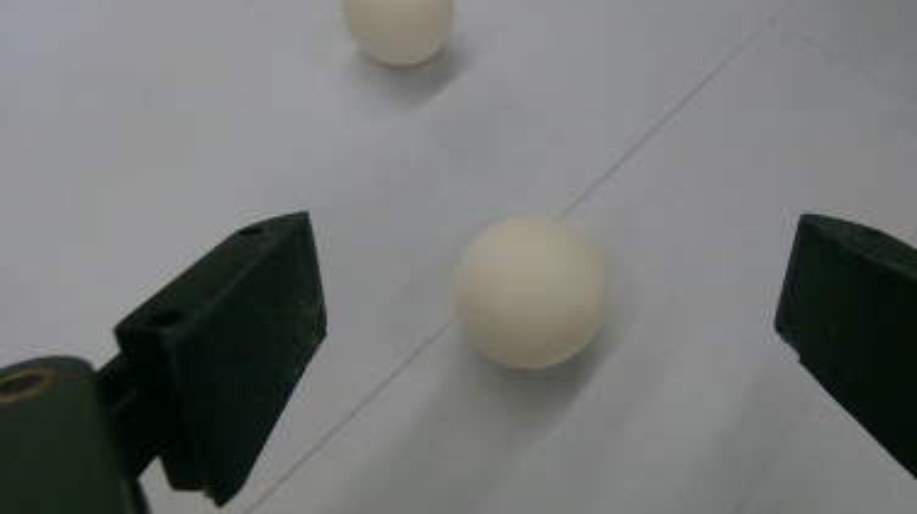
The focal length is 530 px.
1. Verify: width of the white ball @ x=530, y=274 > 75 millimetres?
no
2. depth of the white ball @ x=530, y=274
about 124 millimetres
